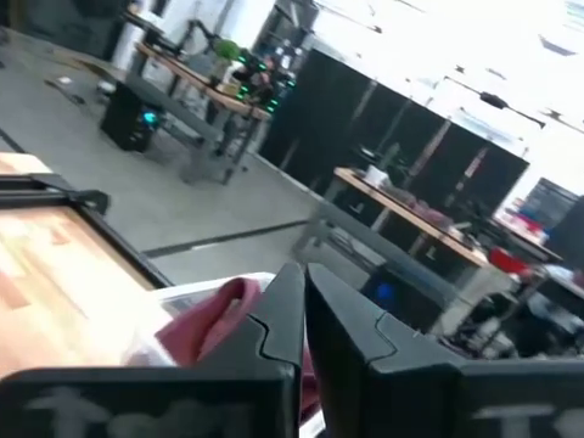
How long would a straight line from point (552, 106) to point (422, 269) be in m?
2.47m

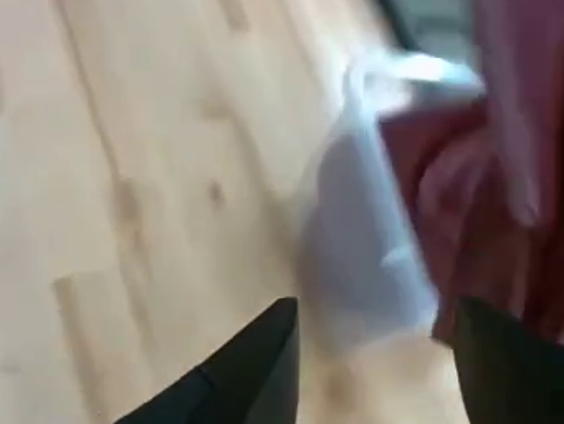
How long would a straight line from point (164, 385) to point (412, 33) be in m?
0.47m

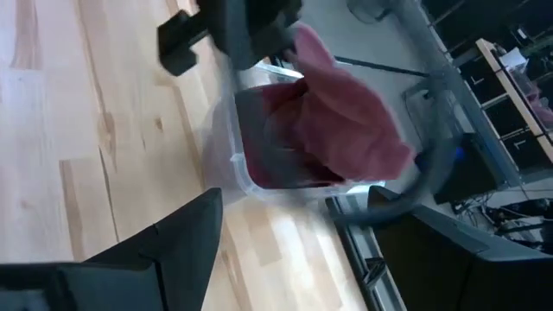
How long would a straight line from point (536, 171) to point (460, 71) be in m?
1.02m

